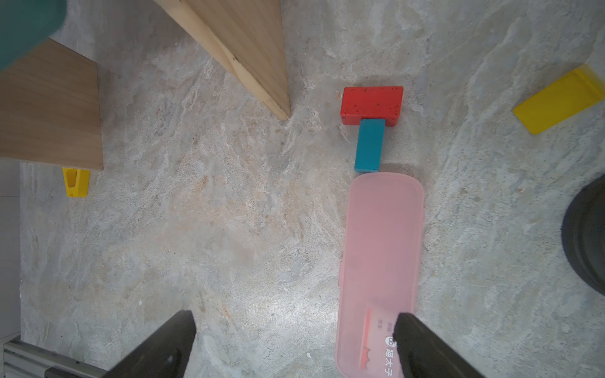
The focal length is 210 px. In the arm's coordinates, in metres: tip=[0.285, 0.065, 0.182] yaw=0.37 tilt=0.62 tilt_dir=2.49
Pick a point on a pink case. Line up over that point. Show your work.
Pink case: pixel (385, 215)
Going straight down, the gripper lands at: (343, 252)
Error right in the image ≈ 0.046 m
Error up in the image ≈ 0.040 m
Image right, in the arm's axes = (cos(yaw), sin(yaw)) = (cos(0.37), sin(0.37)) = (0.932, 0.362)
Image up, in the arm's axes = (-sin(yaw), cos(yaw)) = (-0.362, 0.932)
Move = error right × image right + error up × image up = 0.046 × (0.932, 0.362) + 0.040 × (-0.362, 0.932) = (0.028, 0.054) m
New position = tip + move = (0.285, 0.065) + (0.028, 0.054) = (0.313, 0.119) m
Length of the move = √(0.028² + 0.054²) = 0.061 m
Lined up to begin with (within 0.02 m)? 0.061 ≥ 0.02, so no
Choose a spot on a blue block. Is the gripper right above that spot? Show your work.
Blue block: pixel (370, 126)
Going straight down, the gripper lands at: (343, 252)
Error right in the image ≈ 0.032 m
Error up in the image ≈ 0.128 m
Image right, in the arm's axes = (cos(yaw), sin(yaw)) = (cos(0.37), sin(0.37)) = (0.932, 0.362)
Image up, in the arm's axes = (-sin(yaw), cos(yaw)) = (-0.362, 0.932)
Move = error right × image right + error up × image up = 0.032 × (0.932, 0.362) + 0.128 × (-0.362, 0.932) = (-0.017, 0.131) m
New position = tip + move = (0.285, 0.065) + (-0.017, 0.131) = (0.268, 0.196) m
Length of the move = √((-0.017)² + 0.131²) = 0.132 m
Lined up (within 0.02 m)? 0.132 ≥ 0.02, so no
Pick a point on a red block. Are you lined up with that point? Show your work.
Red block: pixel (366, 101)
Going straight down, the gripper lands at: (343, 252)
Error right in the image ≈ 0.028 m
Error up in the image ≈ 0.151 m
Image right, in the arm's axes = (cos(yaw), sin(yaw)) = (cos(0.37), sin(0.37)) = (0.932, 0.362)
Image up, in the arm's axes = (-sin(yaw), cos(yaw)) = (-0.362, 0.932)
Move = error right × image right + error up × image up = 0.028 × (0.932, 0.362) + 0.151 × (-0.362, 0.932) = (-0.029, 0.151) m
New position = tip + move = (0.285, 0.065) + (-0.029, 0.151) = (0.256, 0.216) m
Length of the move = √((-0.029)² + 0.151²) = 0.154 m
Lined up (within 0.02 m)? 0.154 ≥ 0.02, so no
